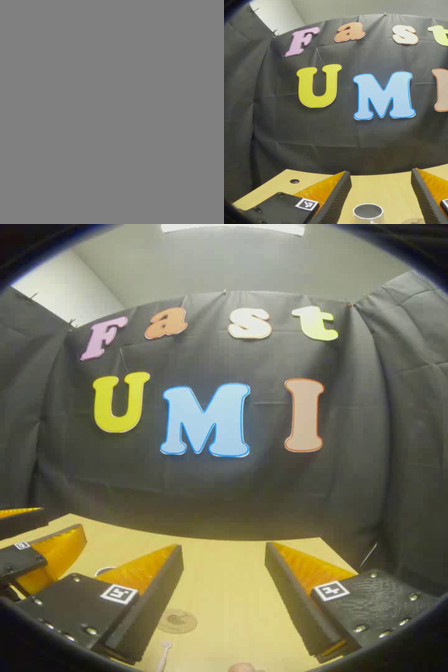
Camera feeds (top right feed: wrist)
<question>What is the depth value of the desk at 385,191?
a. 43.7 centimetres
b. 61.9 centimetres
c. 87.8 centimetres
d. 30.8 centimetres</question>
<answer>a. 43.7 centimetres</answer>
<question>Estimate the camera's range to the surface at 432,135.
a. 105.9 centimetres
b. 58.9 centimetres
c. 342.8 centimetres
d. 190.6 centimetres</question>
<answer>b. 58.9 centimetres</answer>
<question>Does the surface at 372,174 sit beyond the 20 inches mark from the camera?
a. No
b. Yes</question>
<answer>b. Yes</answer>
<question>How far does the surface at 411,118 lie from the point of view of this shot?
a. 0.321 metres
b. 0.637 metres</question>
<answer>b. 0.637 metres</answer>
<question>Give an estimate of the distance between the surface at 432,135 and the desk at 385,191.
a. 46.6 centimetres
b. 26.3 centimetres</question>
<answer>a. 46.6 centimetres</answer>
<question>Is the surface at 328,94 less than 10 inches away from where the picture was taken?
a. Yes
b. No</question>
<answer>b. No</answer>
